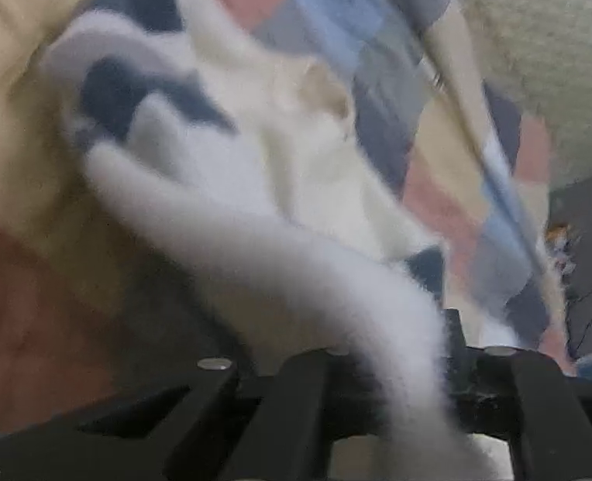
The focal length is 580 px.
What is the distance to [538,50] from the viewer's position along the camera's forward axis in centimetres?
143.7

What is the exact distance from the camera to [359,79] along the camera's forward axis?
882 mm

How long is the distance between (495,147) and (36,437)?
1161mm

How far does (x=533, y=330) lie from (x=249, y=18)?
88.7 centimetres

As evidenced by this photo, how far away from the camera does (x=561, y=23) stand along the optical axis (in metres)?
1.373

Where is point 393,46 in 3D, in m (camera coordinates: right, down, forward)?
(0.154, -0.321, 0.919)

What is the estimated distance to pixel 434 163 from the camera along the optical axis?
0.995 metres

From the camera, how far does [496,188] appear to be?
1.134 meters

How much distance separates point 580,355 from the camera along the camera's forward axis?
189.2 cm

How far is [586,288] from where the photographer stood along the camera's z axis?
2000 millimetres

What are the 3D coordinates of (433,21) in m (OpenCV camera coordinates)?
(0.238, -0.395, 0.979)

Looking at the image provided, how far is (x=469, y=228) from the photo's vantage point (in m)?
1.048

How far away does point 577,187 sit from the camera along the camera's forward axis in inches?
72.26

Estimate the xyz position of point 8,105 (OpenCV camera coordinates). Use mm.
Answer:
(-189, -80, 337)
